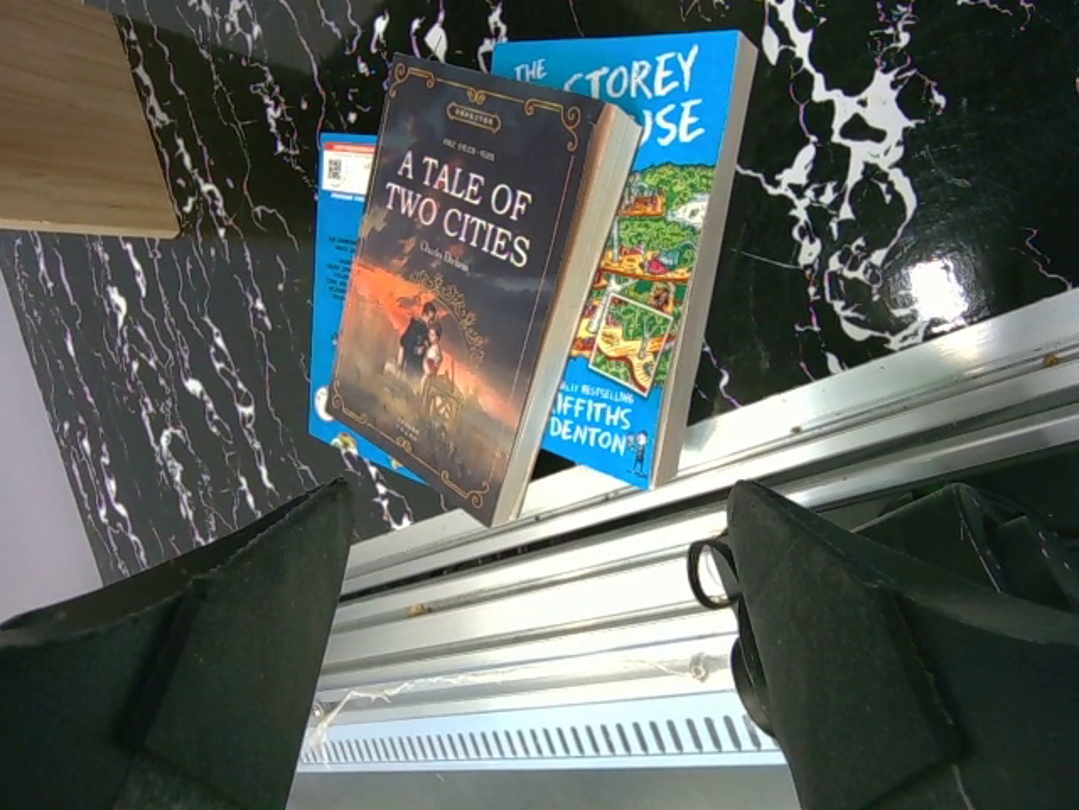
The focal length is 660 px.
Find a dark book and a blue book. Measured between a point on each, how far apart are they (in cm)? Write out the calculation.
Dark book: at (499, 172), depth ≈ 30.5 cm
Blue book: at (619, 412), depth ≈ 31.3 cm
Difference across the image ≈ 12.4 cm
Depth difference = 31.3 − 30.5 = 0.8 cm
Straight-line distance = √(difference across the image² + depth difference²) = √(12.4² + 0.8²) = 12.4 cm
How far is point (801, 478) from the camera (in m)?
0.314
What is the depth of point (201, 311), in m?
0.547
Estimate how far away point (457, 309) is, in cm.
33.5
